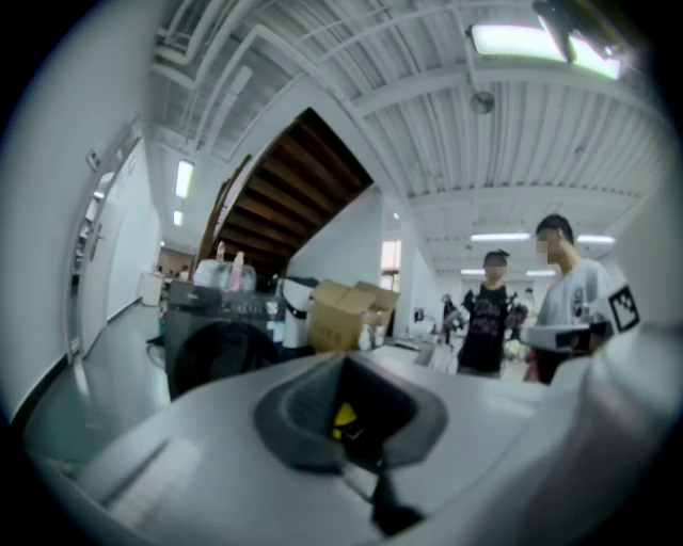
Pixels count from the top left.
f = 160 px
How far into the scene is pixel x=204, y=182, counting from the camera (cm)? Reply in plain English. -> From the lens, pixel x=204, y=182 is about 192.2 centimetres away.
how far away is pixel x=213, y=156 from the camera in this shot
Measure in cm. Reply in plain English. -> In this image, the depth of pixel x=213, y=156 is roughly 138.9 centimetres.
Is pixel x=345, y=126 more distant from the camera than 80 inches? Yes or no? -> no
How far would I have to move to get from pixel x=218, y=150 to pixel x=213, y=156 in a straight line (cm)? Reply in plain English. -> Pixel x=218, y=150 and pixel x=213, y=156 sit about 10.1 centimetres from each other.
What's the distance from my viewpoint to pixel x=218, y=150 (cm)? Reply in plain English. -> From where the picture was taken, pixel x=218, y=150 is about 141.3 centimetres away.
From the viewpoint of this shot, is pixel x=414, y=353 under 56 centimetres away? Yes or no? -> no
